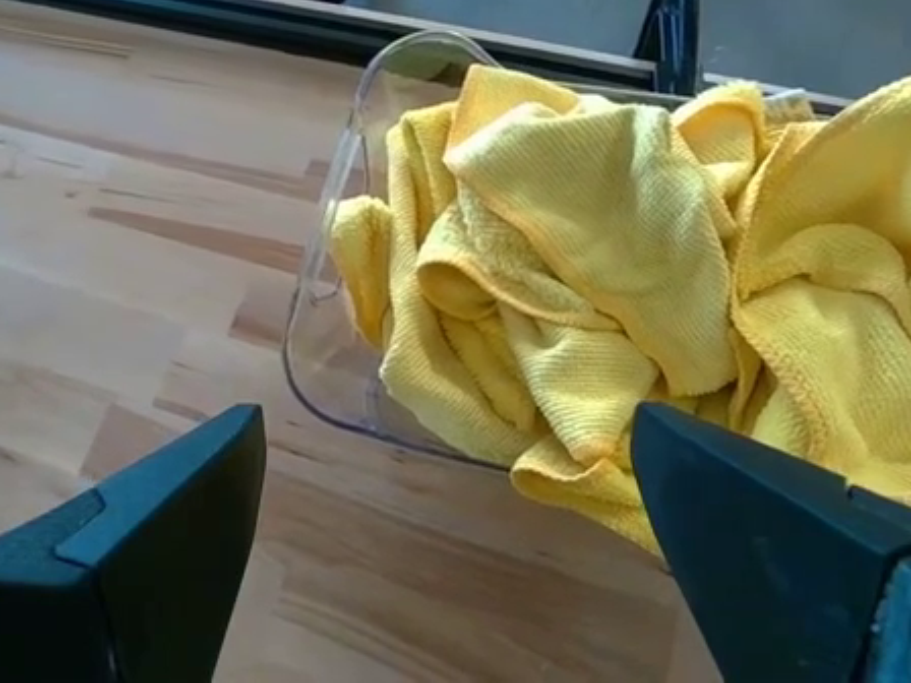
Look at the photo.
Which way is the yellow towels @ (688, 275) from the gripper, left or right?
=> right
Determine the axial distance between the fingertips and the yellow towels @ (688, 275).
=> about 10.9 cm
